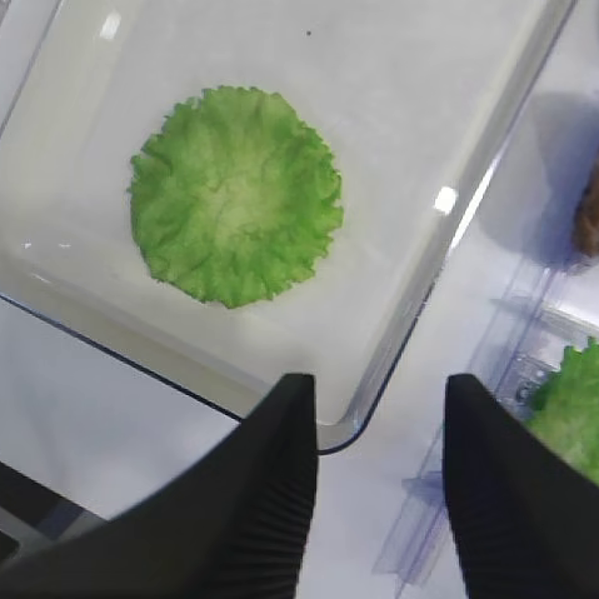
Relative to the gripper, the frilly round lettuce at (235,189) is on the left.
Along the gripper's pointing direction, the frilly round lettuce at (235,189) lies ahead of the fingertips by 0.217 m.
